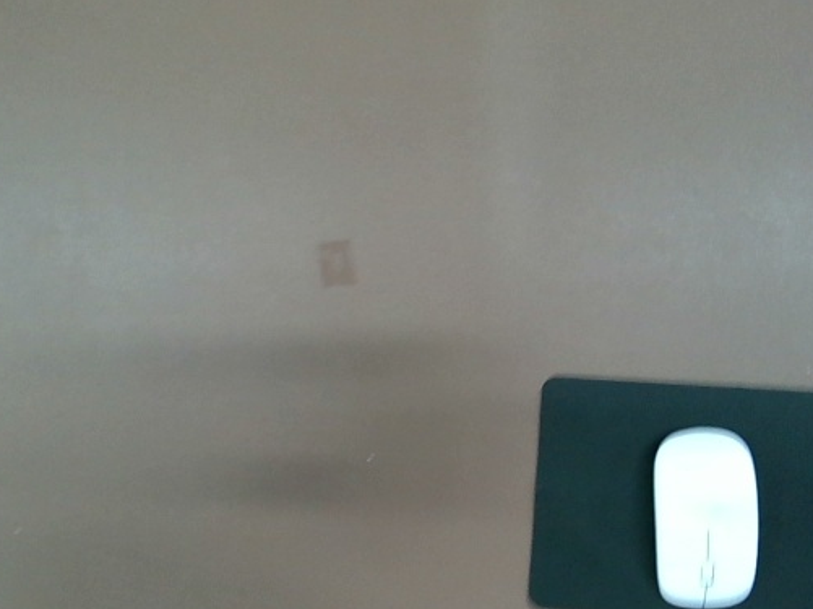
Measured across, the white mouse comes to 5.9 cm.
Along its longest axis, the white mouse measures 11.7 cm.
The white mouse is at a depth of 38.4 cm.
